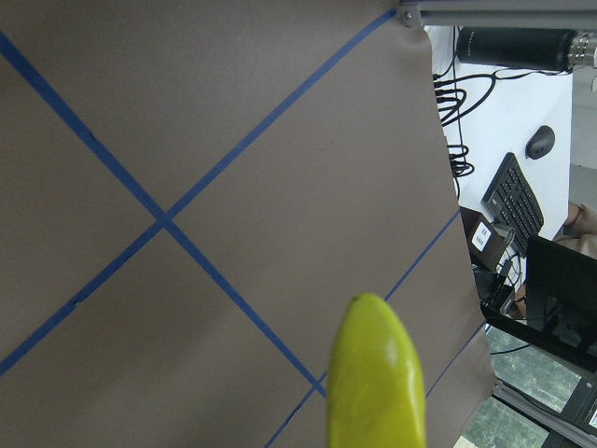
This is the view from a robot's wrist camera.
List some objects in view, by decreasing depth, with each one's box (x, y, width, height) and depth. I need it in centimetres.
1. black keyboard: [482, 153, 62, 104]; 115.1 cm
2. black computer mouse: [526, 125, 29, 35]; 113.6 cm
3. black monitor: [483, 236, 114, 137]; 98.0 cm
4. black cylinder: [456, 27, 120, 45]; 68.5 cm

